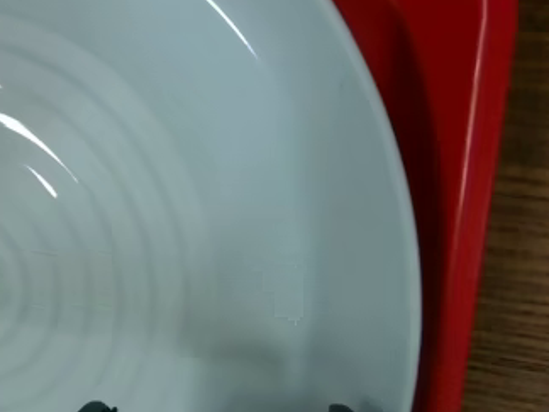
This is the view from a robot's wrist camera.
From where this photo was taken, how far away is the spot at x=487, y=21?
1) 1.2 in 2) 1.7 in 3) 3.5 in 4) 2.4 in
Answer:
3) 3.5 in
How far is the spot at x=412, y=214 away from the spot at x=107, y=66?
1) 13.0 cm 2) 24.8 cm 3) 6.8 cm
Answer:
3) 6.8 cm
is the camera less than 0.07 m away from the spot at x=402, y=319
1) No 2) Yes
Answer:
1) No
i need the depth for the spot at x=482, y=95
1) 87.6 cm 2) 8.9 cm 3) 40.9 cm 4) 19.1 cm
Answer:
2) 8.9 cm
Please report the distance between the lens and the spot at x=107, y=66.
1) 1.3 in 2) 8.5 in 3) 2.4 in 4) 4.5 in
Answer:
4) 4.5 in
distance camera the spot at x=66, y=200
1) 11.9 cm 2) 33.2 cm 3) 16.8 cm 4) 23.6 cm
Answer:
1) 11.9 cm
